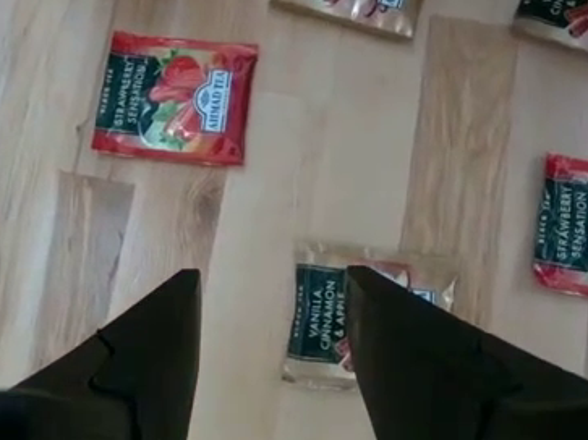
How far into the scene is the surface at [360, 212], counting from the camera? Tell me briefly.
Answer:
About 25.9 cm from the camera.
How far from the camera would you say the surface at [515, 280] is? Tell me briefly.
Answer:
About 26.1 cm from the camera.
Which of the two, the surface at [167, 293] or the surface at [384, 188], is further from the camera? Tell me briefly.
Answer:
The surface at [384, 188] lies farther out.
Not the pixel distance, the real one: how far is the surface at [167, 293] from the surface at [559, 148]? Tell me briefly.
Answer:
That's roughly 24.2 cm.
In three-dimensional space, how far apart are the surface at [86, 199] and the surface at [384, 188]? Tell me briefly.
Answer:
Looks like 14.6 cm.
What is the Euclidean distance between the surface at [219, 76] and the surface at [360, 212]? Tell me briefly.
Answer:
Around 9.7 cm, point to point.
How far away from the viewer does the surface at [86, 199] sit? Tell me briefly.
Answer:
24.9 cm from the camera.
